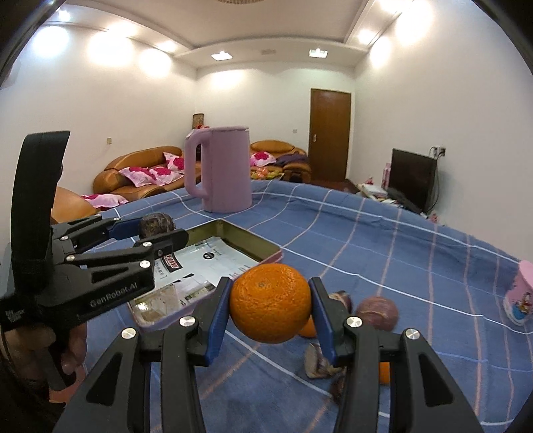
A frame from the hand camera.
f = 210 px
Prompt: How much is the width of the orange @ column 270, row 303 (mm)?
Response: About 42 mm, judging by the image.

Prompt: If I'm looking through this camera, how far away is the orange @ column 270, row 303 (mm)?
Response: Approximately 92 mm.

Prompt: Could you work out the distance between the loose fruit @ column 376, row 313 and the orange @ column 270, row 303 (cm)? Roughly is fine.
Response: Just about 14 cm.

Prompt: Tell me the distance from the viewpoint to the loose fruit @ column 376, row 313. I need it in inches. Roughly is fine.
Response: Its depth is about 7 in.

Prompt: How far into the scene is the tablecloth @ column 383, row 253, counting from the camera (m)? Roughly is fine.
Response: Estimated at 0.34 m.

